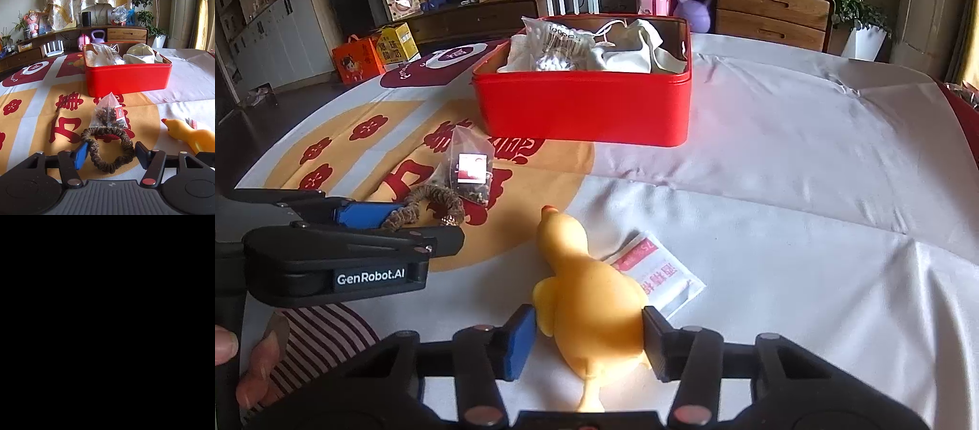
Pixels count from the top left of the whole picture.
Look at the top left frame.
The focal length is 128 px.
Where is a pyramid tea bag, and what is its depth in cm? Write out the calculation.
Location: (109, 114)
Endpoints: (108, 126), (109, 93)
Size in pixels = sqrt((109 - 108)^2 + (126 - 93)^2) = 33 px
Actual size: about 4.6 cm
Depth = focal length * actual size / size in pixels = 128 * 4.6 / 33 = 17.8 cm
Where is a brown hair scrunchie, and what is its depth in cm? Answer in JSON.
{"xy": [111, 164], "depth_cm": 13.9}
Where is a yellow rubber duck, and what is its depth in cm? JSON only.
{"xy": [198, 136], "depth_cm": 13.7}
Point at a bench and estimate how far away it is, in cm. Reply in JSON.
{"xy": [190, 82], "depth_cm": 29.8}
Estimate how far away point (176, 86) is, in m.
0.278
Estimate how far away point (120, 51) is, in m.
0.360
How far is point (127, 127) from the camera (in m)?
0.186
